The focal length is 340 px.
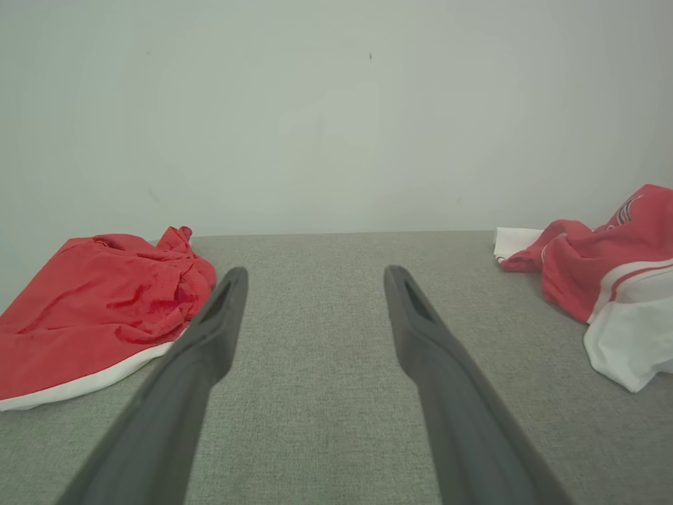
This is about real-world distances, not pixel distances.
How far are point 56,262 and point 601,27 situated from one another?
0.857 meters

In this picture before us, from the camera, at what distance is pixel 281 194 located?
2.131 feet

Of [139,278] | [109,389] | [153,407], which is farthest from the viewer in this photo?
[139,278]

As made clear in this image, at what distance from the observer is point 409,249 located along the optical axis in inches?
17.57

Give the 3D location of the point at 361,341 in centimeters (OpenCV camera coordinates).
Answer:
(2.1, 7.6, 28.6)

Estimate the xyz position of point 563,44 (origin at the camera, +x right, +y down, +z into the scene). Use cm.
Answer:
(37.8, -34.7, 58.8)

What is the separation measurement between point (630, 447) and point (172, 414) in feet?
0.936

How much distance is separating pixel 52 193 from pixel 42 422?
0.578 metres

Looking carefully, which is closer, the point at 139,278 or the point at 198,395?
the point at 198,395

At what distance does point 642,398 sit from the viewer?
0.246 m

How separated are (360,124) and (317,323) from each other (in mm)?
428

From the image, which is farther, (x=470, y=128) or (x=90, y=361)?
(x=470, y=128)

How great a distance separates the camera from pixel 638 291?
27.0cm

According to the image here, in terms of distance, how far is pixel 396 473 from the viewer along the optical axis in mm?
198

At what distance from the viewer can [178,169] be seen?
0.617 meters

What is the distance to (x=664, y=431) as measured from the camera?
22.4 cm

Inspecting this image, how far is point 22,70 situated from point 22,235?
12.58 inches

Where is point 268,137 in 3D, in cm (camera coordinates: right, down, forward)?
(-12.3, -20.5, 60.8)

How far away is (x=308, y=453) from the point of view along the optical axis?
20.6 cm

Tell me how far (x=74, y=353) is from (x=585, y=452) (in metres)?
0.368

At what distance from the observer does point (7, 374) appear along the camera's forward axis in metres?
0.227

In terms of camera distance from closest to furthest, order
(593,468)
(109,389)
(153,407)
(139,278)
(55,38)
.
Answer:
(153,407)
(593,468)
(109,389)
(139,278)
(55,38)

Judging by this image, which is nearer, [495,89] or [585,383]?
[585,383]
